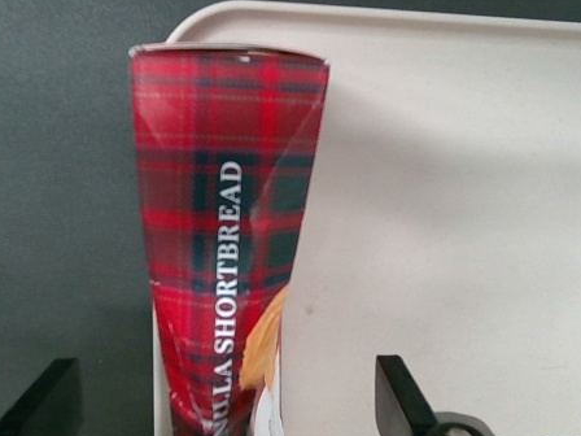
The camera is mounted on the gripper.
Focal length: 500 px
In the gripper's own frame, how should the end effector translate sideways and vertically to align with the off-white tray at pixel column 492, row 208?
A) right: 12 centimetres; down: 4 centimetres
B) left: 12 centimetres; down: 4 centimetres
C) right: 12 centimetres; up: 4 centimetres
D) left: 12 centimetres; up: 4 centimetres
C
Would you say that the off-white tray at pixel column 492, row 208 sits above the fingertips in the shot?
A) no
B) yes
B
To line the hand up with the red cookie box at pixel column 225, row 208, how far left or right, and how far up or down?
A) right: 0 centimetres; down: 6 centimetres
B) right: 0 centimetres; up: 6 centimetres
B
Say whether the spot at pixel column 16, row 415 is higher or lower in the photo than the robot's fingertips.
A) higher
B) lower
B
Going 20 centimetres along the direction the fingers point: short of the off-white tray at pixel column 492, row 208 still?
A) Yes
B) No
B
